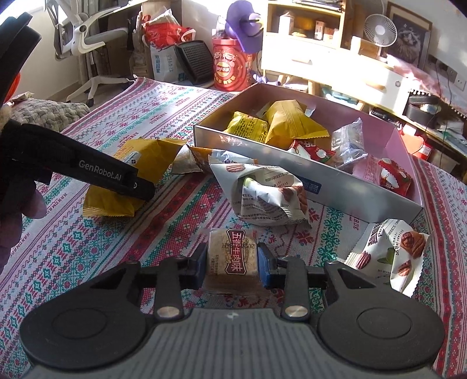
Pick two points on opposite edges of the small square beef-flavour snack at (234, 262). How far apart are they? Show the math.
Actual size ≈ 3.9 cm
Endpoints: (234, 229), (234, 294)
Size in the image = 294 - 229 = 65 px
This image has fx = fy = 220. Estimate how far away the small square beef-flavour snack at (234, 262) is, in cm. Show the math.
Distance from the camera = focal length × actual size / size in the image = 220 × 3.9 / 65 = 13.2 cm
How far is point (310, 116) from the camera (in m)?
0.299
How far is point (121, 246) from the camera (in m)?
0.172
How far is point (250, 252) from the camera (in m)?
0.122
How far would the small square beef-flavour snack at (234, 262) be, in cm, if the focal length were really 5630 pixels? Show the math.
Distance from the camera = focal length × actual size / size in the image = 5630 × 3.9 / 65 = 337.8 cm
